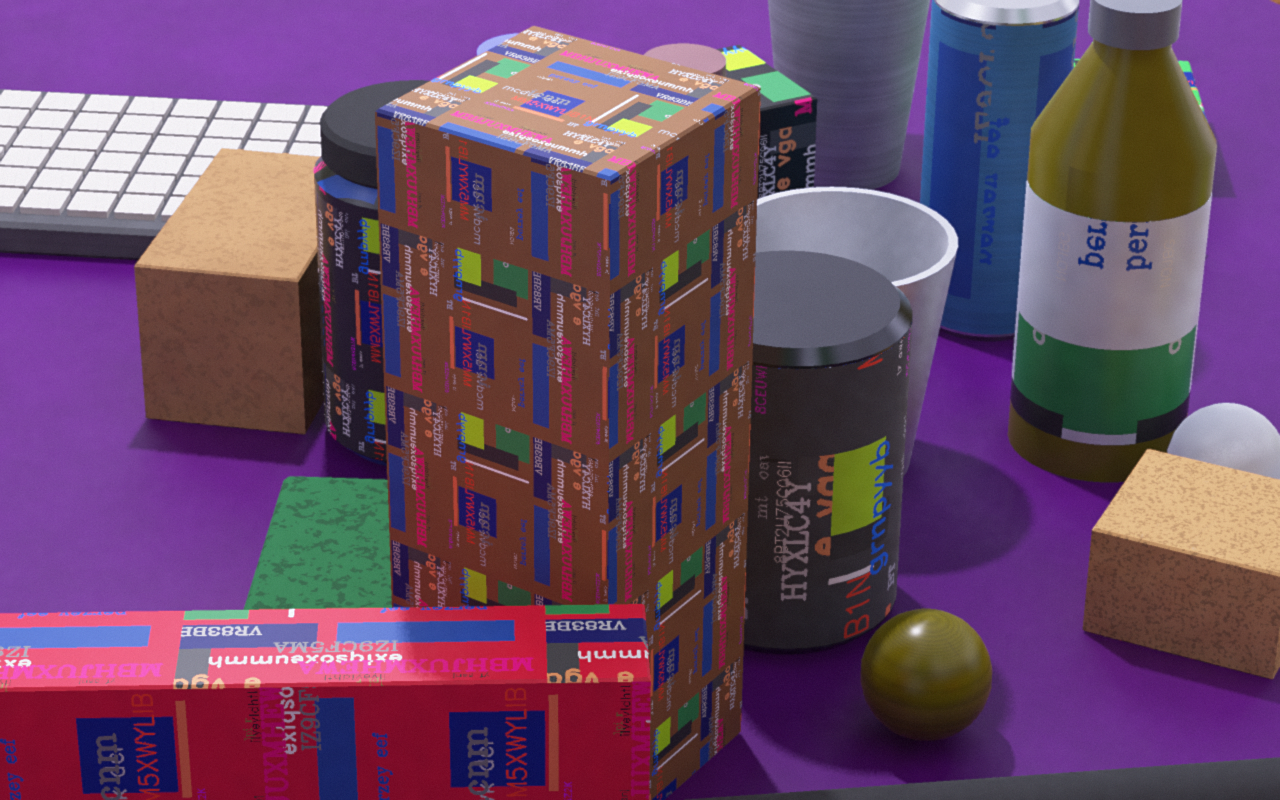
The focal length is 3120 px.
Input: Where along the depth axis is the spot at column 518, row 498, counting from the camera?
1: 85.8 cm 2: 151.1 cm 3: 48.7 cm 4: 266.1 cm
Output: 1: 85.8 cm
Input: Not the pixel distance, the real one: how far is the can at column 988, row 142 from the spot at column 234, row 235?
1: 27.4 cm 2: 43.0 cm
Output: 1: 27.4 cm
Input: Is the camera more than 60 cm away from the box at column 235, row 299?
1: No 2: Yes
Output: 2: Yes
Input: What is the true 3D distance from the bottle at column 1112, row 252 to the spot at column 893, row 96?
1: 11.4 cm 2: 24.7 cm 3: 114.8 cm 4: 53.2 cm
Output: 2: 24.7 cm
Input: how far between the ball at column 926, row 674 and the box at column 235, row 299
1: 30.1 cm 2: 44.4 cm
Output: 1: 30.1 cm
